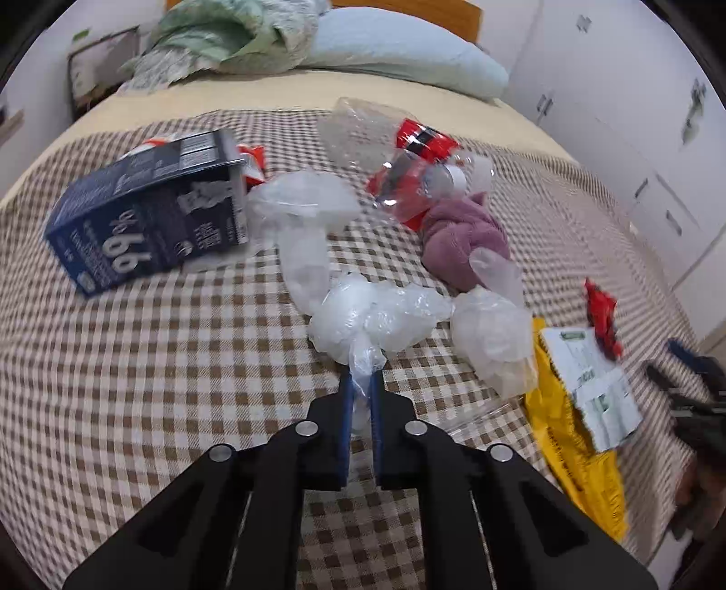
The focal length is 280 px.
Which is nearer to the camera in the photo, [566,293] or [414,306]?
[414,306]

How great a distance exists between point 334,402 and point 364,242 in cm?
13.8

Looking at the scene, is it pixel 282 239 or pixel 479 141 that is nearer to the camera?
pixel 282 239

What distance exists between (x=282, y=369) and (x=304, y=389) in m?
0.015

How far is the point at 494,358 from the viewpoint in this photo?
0.481 ft

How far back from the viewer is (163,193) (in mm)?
105

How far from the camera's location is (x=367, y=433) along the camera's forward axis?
0.399 ft

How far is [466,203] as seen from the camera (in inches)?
7.74

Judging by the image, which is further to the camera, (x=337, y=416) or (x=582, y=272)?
(x=582, y=272)

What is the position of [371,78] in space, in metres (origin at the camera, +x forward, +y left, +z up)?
(0.649, -0.038, 0.689)

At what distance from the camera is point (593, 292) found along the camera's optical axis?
24.9cm

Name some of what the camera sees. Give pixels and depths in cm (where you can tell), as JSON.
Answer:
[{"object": "wrapper", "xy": [601, 312]}, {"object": "purple cloth", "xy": [462, 236], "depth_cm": 18.6}, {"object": "crumpled clear plastic bag", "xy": [376, 317]}, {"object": "checked bedspread", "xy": [159, 386], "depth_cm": 10.9}, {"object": "red label", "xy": [426, 141], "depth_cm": 20.7}, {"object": "dark blue carton", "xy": [150, 223], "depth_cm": 11.1}]

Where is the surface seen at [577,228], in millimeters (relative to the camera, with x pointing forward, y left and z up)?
(349, -365, 126)

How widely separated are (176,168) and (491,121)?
0.858 metres

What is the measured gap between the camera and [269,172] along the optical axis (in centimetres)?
23.1

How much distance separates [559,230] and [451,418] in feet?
1.129

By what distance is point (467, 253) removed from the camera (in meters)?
0.182

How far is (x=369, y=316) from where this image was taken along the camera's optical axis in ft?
0.436
